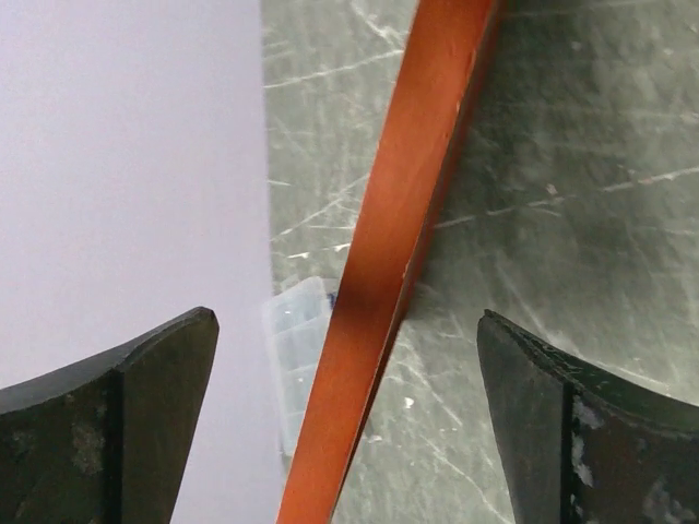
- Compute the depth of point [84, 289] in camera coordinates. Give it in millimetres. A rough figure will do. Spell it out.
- Five hundred sixty-two millimetres.
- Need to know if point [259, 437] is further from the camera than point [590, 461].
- Yes.
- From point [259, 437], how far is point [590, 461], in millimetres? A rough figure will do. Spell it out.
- Six hundred sixty-six millimetres.
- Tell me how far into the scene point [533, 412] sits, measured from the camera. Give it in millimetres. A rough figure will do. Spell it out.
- One hundred millimetres.
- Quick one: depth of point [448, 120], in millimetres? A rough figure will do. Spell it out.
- One hundred thirty-three millimetres.
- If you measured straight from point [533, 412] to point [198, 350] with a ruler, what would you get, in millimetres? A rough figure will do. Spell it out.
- Ninety-one millimetres.
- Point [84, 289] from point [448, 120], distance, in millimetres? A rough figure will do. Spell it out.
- Five hundred fifty-three millimetres.
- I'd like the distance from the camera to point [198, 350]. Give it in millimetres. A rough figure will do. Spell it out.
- One hundred thirty-six millimetres.
